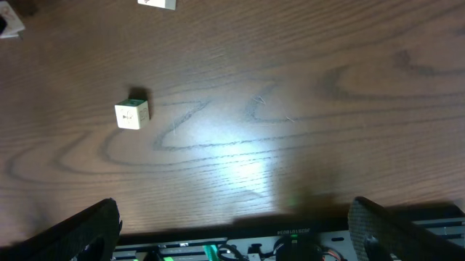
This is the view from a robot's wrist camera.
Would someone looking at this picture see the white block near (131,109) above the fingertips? yes
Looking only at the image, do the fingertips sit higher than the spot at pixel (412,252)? yes
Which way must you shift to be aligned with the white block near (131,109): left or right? left
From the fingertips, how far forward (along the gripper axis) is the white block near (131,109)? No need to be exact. about 0.20 metres
